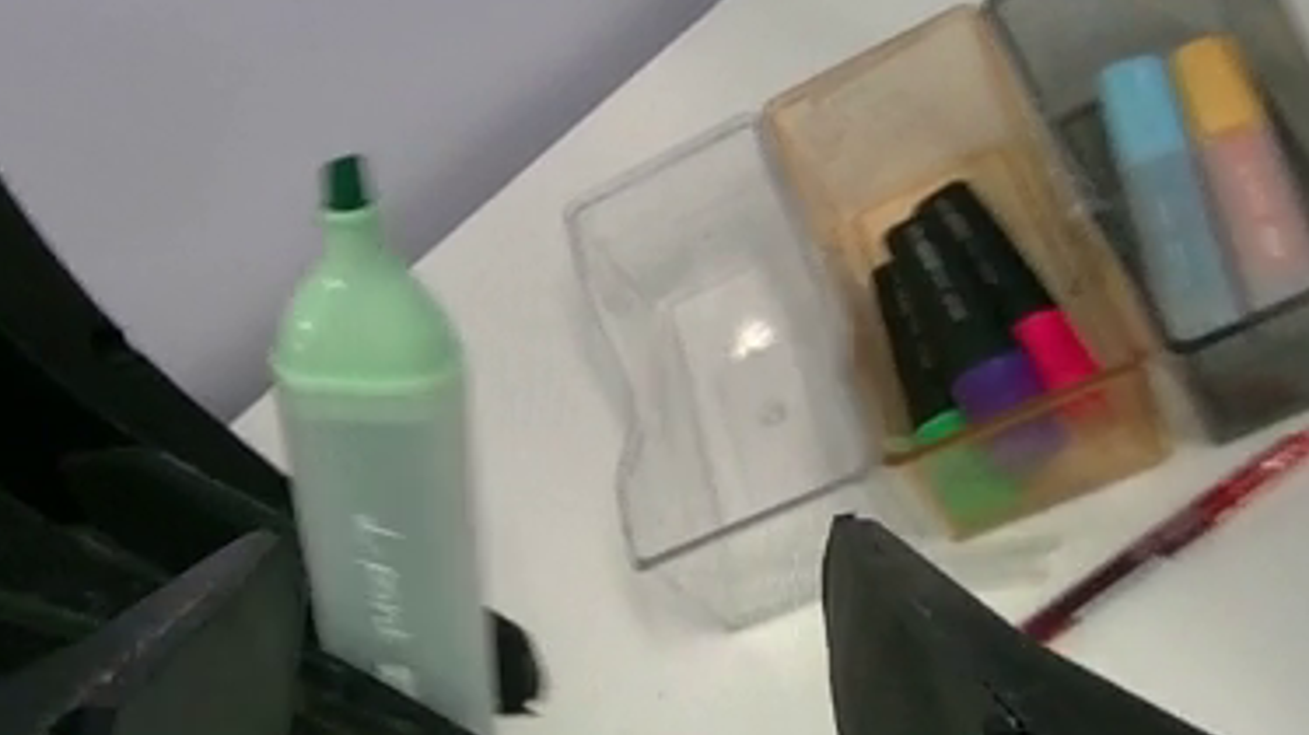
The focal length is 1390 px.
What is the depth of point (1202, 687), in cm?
37.9
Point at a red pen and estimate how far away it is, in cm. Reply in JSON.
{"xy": [1296, 446], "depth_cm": 39.3}
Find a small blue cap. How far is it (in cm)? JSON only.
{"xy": [1142, 120], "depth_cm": 45.6}
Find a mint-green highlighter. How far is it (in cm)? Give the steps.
Pixel: (372, 400)
Endpoints: (293, 460), (467, 442)
Size in pixels = √((467 − 293)² + (460 − 442)²) = 175 px
Actual size ≈ 2.1 cm
Distance from the camera = focal length × actual size / size in pixels = 1390 × 2.1 / 175 = 16.7 cm
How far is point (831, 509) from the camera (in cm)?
40.3
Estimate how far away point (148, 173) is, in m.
0.579
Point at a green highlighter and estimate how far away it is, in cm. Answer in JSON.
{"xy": [971, 488], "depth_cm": 40.8}
